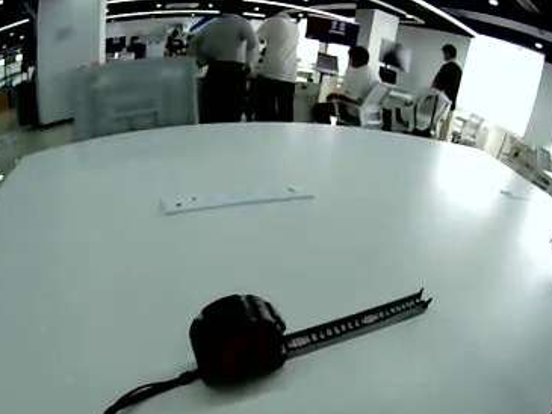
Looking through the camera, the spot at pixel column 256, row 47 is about 2642 millimeters away.
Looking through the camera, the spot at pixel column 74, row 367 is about 255 millimeters away.
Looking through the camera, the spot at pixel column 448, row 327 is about 358 millimeters away.
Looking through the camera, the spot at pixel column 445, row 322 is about 365 millimeters away.
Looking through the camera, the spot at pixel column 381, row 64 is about 4179 millimeters away.
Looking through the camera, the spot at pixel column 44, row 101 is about 3842 millimeters away.
